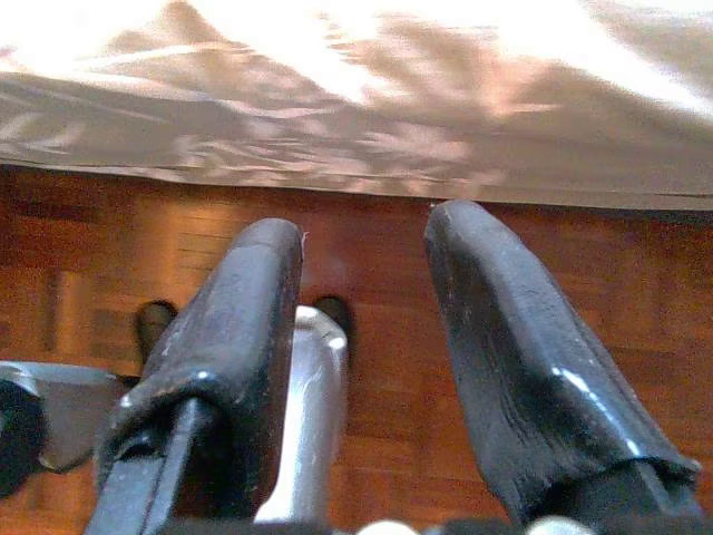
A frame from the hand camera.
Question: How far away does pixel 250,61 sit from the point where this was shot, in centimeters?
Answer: 25.2 cm

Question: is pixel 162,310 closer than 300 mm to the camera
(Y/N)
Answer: N

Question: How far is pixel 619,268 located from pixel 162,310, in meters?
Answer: 0.716 m

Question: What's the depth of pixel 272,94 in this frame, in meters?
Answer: 0.281 m

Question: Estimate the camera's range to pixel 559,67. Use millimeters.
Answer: 243 mm

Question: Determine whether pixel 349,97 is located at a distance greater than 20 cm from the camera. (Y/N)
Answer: Y

